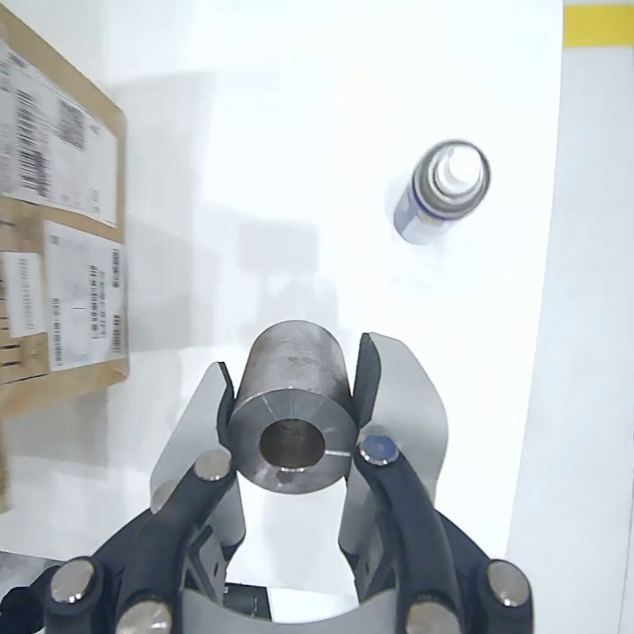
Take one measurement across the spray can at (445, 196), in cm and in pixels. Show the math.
True size ~ 4.0 cm
Endpoints: (412, 175), (471, 212)
Size in pixels = sqrt((471 - 412)**2 + (212 - 175)**2) = 70 px
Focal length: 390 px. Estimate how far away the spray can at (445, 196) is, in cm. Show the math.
Depth = focal length * true size / size in pixels = 390 * 4.0 / 70 = 22.3 cm
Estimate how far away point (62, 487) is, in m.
0.376
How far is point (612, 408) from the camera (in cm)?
89.4
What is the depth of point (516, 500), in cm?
93.9
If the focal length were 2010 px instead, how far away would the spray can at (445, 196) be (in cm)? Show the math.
Depth = focal length * true size / size in pixels = 2010 * 4.0 / 70 = 114.9 cm
